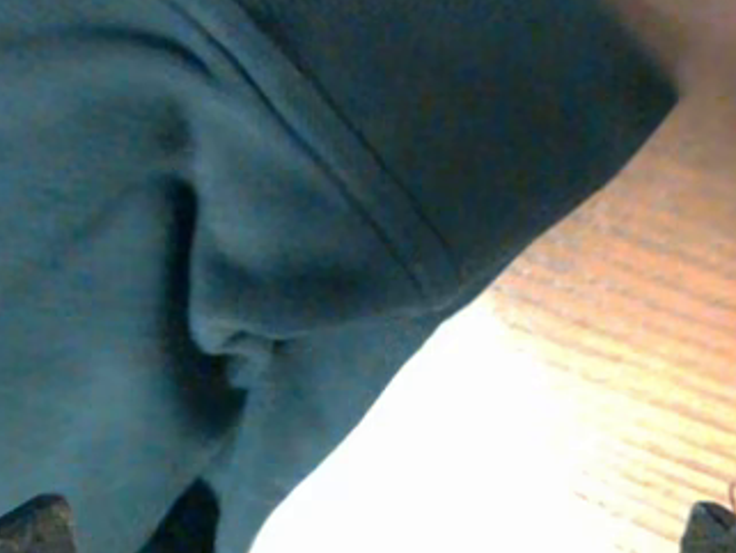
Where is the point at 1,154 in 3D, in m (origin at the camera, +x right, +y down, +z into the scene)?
(-0.083, -0.027, 0.168)

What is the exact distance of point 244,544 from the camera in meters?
0.185

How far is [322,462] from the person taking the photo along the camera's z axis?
18.0 cm

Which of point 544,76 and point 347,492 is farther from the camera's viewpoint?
point 347,492

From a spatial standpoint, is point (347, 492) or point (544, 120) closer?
point (544, 120)

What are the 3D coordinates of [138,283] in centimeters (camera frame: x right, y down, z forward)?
(-5.1, 0.2, 16.7)

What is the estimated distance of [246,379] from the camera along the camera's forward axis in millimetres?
171

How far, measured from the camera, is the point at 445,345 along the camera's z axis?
179 mm

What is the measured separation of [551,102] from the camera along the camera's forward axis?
16.0 centimetres

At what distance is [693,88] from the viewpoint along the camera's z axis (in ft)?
0.526

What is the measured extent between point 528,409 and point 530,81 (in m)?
0.076

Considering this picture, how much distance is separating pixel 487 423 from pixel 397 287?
0.146ft

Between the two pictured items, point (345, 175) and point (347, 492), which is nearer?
point (345, 175)

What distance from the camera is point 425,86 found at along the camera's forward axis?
158mm

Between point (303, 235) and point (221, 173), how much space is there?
2.3 centimetres

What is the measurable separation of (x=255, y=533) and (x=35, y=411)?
6.0 cm

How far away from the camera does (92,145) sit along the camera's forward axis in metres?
0.166

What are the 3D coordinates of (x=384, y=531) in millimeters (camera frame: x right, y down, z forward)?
(4, 65, 188)

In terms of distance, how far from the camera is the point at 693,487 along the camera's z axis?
17.2 cm

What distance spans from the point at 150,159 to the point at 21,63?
0.119ft

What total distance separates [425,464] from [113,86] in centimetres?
11.4
